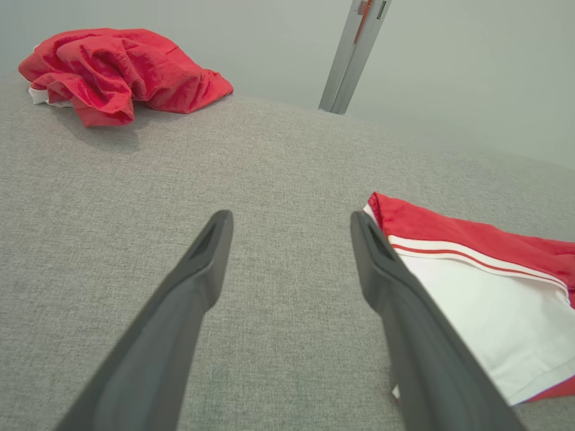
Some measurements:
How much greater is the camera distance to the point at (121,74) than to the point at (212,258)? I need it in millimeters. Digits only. 178
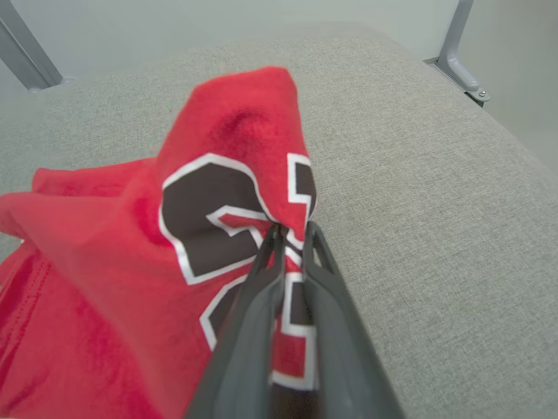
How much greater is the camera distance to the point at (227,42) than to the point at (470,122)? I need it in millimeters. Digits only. 95
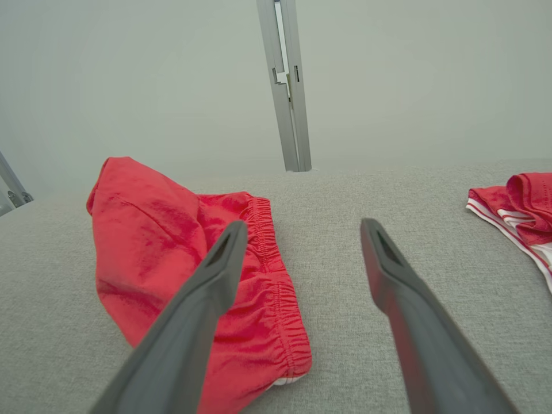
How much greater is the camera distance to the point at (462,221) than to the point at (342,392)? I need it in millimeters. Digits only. 109
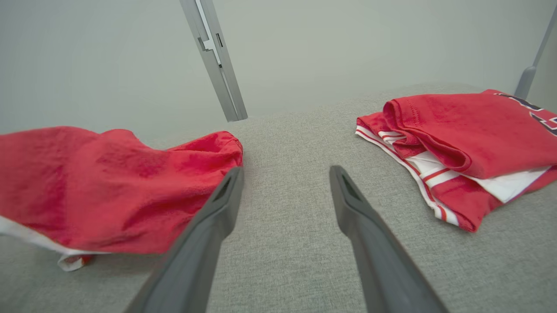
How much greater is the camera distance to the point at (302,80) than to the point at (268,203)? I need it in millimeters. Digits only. 450
